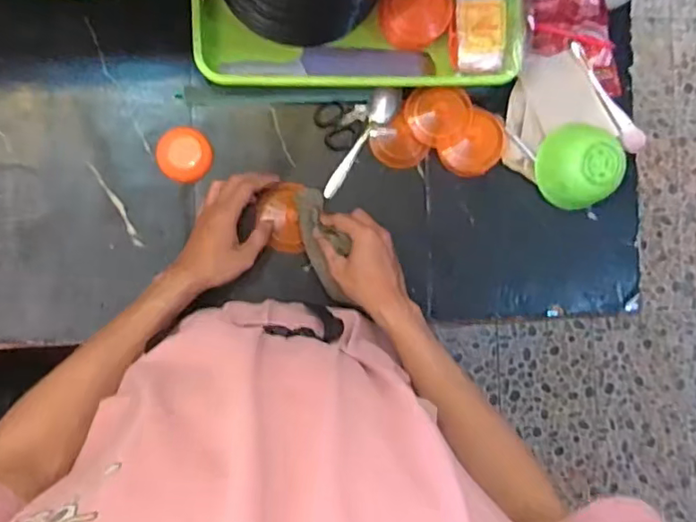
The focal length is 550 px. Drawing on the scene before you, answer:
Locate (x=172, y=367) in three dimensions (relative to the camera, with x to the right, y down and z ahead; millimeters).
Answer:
(-131, 79, 398)

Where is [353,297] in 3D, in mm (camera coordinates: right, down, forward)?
(5, 42, 624)

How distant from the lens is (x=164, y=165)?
645mm

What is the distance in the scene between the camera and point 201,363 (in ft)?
1.281

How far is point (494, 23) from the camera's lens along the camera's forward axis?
0.696 metres

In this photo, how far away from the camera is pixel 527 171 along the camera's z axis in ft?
2.433

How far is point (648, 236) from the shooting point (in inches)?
65.53

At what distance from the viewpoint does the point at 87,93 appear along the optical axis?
25.03 inches

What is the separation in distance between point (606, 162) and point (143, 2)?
0.593 m

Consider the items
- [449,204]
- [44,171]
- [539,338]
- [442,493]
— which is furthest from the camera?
[539,338]

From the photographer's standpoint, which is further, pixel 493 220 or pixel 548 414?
pixel 548 414

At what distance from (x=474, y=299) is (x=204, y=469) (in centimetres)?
52.0

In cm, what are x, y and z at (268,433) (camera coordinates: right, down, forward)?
(-4.5, 9.7, 30.6)

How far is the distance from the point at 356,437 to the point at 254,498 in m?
0.082

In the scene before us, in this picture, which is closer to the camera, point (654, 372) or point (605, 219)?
point (605, 219)

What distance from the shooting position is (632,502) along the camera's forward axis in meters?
0.384

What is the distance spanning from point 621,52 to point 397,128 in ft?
1.133

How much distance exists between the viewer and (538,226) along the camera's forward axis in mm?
754

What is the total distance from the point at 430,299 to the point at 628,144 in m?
0.329

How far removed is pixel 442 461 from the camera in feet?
1.041

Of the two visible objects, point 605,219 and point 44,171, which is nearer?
point 44,171

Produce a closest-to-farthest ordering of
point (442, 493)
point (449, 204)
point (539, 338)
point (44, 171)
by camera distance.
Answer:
point (442, 493) < point (44, 171) < point (449, 204) < point (539, 338)

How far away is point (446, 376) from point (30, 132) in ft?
1.790
